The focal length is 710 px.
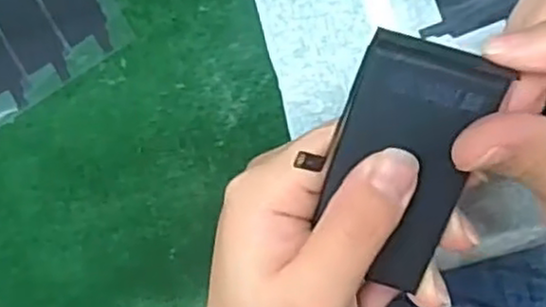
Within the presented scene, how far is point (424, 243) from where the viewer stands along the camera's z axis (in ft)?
0.734

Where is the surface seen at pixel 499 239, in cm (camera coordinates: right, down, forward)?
(8.6, 3.3, 27.5)

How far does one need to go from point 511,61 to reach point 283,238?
8.0 centimetres

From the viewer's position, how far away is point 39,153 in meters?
0.291

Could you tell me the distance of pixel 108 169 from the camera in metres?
0.287

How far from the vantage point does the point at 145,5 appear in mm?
291

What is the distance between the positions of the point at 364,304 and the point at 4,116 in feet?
0.544

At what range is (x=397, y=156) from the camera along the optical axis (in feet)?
0.671

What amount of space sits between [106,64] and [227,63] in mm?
50

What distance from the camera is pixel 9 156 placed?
0.292 meters

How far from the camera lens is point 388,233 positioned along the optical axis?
0.205 meters

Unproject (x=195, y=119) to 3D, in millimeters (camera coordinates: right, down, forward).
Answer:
(-31, -13, 286)

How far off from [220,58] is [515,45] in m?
0.130

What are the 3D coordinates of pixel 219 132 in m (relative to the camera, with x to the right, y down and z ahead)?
(-0.022, -0.008, 0.284)

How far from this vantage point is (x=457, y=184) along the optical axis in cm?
21.2

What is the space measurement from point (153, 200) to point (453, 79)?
137 mm

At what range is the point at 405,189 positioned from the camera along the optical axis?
205mm
